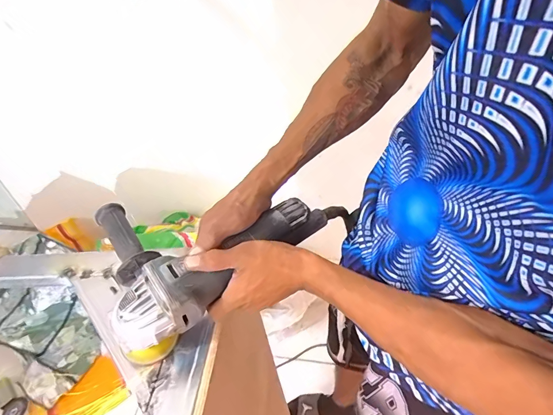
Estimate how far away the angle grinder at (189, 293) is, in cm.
45.1
